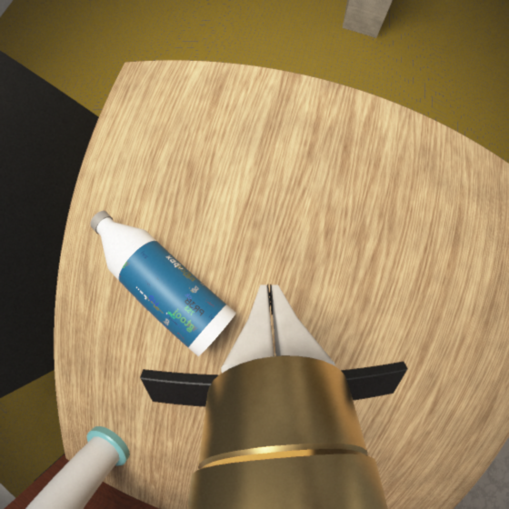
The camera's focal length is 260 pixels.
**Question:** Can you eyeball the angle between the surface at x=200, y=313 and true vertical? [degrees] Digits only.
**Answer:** 58

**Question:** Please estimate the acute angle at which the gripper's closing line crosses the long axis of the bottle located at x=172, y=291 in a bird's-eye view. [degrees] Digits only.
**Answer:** 41

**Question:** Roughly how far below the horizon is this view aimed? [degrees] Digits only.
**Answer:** 85

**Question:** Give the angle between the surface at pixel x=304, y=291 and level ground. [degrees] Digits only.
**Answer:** 0

